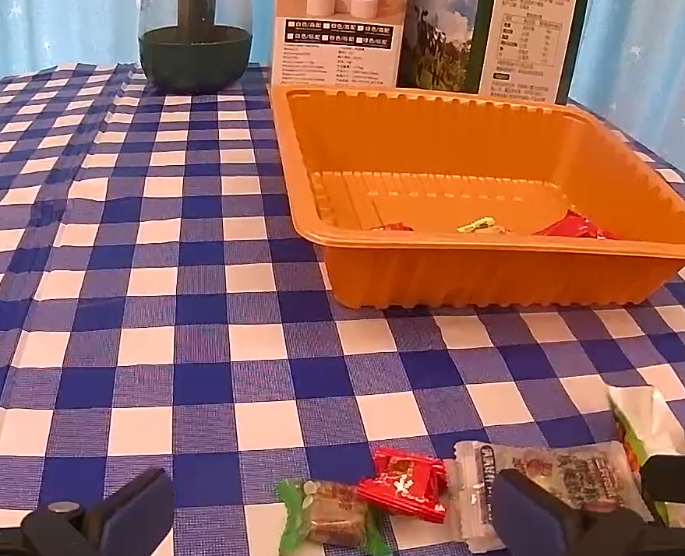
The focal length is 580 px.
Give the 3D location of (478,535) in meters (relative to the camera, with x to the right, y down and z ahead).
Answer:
(0.051, 0.095, 0.197)

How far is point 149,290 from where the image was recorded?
317 millimetres

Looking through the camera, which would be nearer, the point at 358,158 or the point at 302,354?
the point at 302,354

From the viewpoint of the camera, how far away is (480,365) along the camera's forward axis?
0.295 meters

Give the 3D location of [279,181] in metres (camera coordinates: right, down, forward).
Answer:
(-0.047, -0.074, 0.434)

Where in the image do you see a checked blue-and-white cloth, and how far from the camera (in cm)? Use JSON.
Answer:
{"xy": [115, 325], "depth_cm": 29.0}

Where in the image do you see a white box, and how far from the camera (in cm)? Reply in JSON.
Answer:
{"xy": [340, 9], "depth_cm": 55.2}

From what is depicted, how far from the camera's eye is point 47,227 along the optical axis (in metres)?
0.357

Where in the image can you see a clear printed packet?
[551,476]

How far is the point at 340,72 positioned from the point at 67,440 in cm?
47.8

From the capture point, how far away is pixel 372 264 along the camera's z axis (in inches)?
11.47

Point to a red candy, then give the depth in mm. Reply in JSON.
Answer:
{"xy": [404, 484], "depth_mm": 205}

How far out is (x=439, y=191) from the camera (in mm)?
443

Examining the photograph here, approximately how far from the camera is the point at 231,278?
0.333 meters

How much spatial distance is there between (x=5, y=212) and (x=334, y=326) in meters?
0.256

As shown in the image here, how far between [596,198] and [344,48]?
0.986ft

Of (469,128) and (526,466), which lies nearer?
(526,466)

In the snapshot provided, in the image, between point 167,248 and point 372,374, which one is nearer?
point 372,374

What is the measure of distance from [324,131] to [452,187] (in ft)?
0.357

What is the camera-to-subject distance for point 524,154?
46.8cm

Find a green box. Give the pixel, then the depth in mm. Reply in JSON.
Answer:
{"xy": [506, 21], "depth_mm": 505}

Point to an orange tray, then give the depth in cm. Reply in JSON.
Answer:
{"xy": [474, 279], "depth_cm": 31.1}

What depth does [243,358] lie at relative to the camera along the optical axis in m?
0.281
